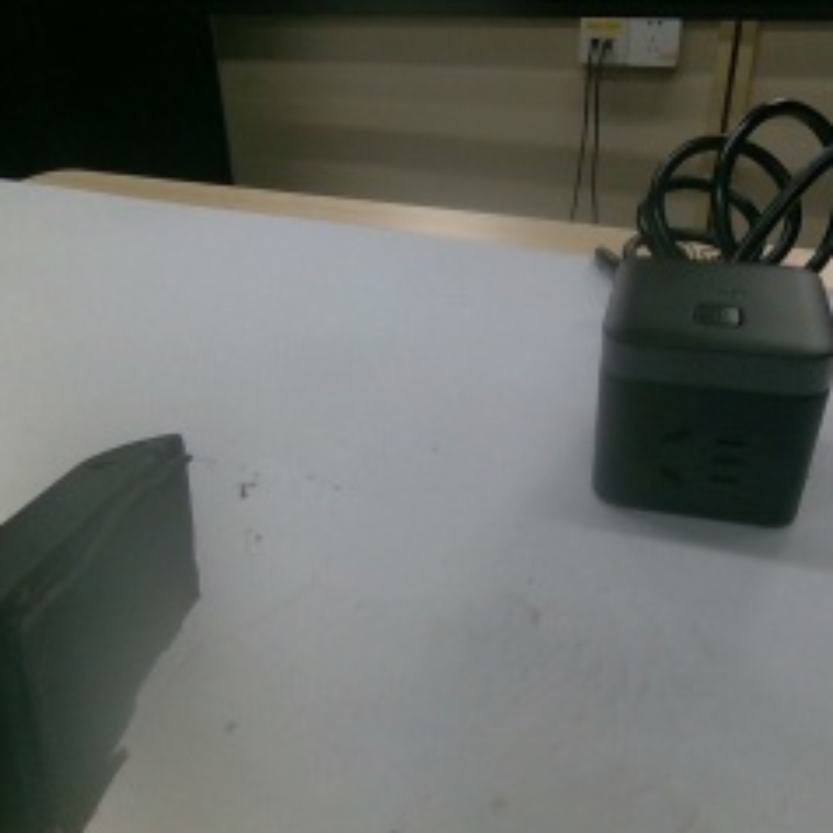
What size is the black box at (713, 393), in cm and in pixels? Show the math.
True size ≈ 7.6 cm
Opposite edges: (698, 516), (730, 262)
Size in the image = √((730 − 698)² + (516 − 262)²) = 256 px
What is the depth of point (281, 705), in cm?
17.3
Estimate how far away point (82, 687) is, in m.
0.070
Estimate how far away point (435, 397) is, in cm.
28.3
